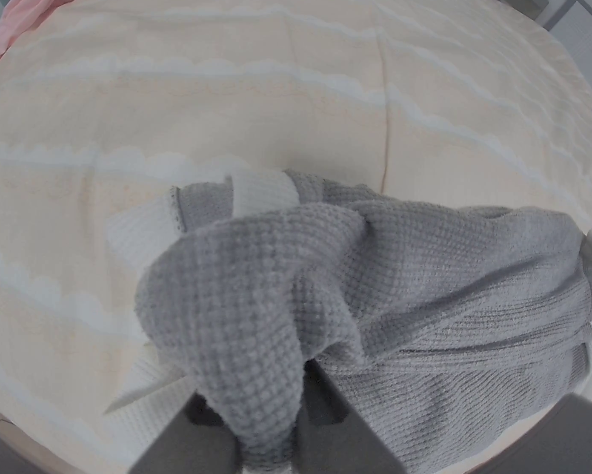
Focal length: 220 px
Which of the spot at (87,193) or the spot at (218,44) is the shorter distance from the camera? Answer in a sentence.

When the spot at (87,193) and the spot at (218,44) are compared by distance to the camera, the closer is the spot at (87,193).

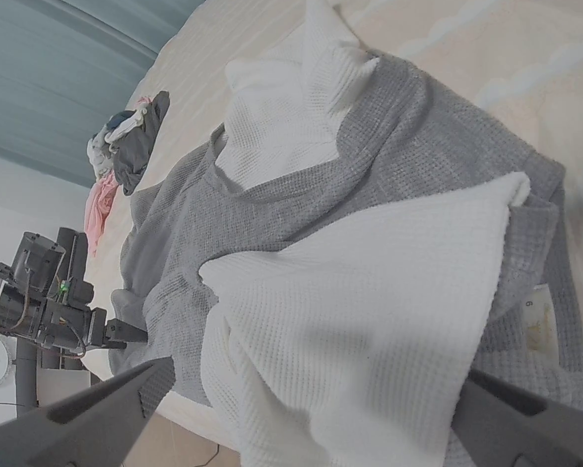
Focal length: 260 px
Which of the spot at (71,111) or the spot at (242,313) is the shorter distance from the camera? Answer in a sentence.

When the spot at (71,111) and the spot at (242,313) are compared by distance to the camera, the closer is the spot at (242,313).

